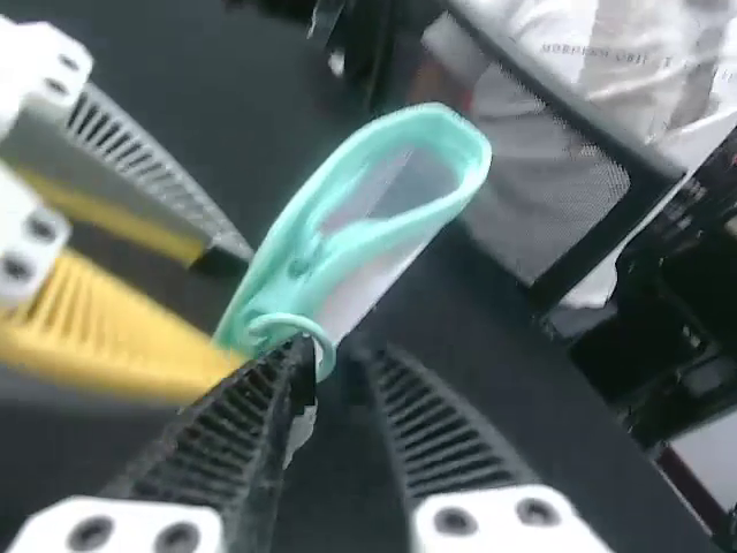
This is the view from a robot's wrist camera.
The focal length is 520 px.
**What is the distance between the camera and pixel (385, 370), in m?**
Approx. 0.115 m

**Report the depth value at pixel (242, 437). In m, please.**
Approx. 0.091 m

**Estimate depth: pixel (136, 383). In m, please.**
Approx. 0.103 m

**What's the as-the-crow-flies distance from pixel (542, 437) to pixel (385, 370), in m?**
Approx. 0.340 m

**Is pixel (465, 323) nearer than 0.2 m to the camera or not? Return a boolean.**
False

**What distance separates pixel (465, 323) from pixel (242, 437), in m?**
Approx. 0.385 m

